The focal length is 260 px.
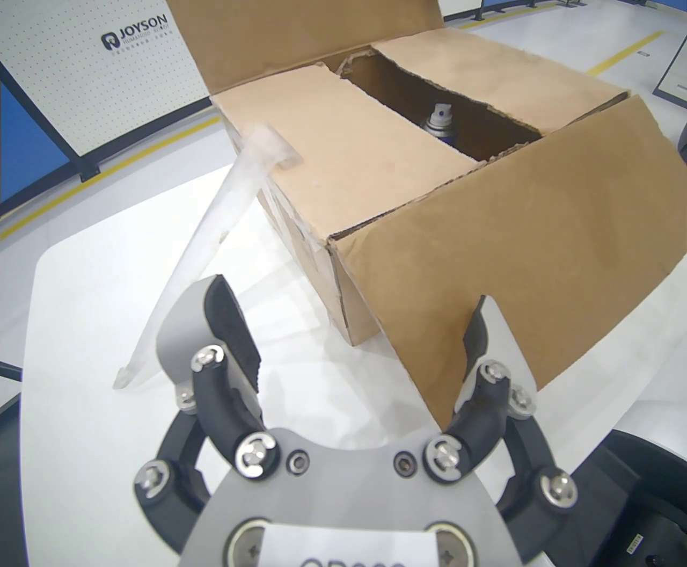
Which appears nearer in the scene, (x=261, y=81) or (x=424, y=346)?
(x=424, y=346)

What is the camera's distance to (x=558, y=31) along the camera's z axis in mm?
2224

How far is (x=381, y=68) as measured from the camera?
30.1 centimetres

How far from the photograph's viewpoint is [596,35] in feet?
7.205

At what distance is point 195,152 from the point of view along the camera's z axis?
168.2 centimetres

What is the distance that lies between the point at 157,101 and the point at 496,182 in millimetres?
2390

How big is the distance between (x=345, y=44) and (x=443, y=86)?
0.434 feet

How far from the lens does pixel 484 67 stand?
23.9 cm

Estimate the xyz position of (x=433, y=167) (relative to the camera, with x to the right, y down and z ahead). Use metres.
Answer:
(0.053, -0.073, 0.159)

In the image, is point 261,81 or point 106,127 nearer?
point 261,81

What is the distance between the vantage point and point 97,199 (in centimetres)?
155.0

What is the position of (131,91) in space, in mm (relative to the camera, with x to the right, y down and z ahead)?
(-1416, -1258, 1546)

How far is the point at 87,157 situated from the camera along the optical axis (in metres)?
1.671

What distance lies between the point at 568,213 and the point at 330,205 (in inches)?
5.84

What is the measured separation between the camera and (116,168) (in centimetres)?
170.2

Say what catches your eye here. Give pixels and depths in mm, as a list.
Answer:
- spray can (438, 120): 275 mm

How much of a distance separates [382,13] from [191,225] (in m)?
0.376

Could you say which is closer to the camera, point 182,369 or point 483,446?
point 483,446
